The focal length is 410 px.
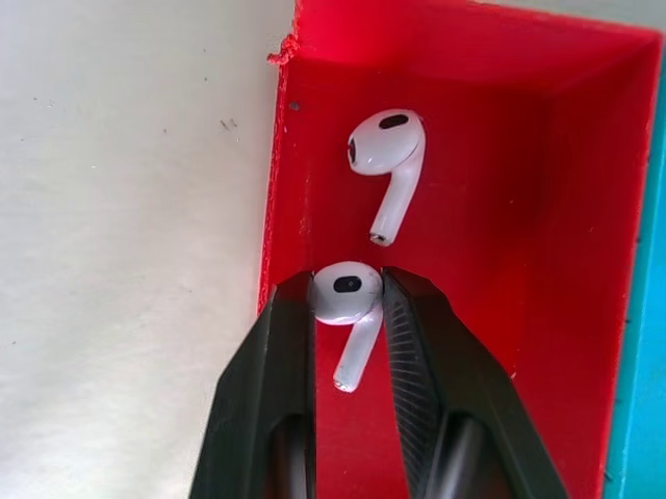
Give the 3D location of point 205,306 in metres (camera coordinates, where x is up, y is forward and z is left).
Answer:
(-0.016, 0.114, 0.033)

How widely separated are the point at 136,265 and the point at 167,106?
0.044 m

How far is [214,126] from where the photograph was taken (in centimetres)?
11.0

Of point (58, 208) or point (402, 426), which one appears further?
point (58, 208)

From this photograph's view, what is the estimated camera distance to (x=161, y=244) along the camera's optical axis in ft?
0.366

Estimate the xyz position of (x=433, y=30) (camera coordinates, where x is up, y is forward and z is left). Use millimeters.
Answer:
(47, 88, -23)

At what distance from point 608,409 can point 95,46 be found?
15.3 centimetres

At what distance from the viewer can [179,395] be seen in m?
0.115

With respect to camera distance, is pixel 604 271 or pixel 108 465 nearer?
pixel 604 271

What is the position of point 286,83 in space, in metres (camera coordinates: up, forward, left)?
(0.045, 0.111, 0.011)

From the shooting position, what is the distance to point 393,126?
100 mm

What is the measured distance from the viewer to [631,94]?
3.51 inches

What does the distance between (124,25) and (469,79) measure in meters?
0.093

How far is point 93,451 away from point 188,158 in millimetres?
87

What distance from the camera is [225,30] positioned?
0.356ft

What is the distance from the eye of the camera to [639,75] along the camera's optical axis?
87 mm

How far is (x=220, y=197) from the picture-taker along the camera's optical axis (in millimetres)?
112

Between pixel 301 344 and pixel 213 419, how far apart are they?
18 mm

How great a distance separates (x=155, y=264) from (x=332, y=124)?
2.42 inches

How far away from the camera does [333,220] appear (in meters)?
0.115
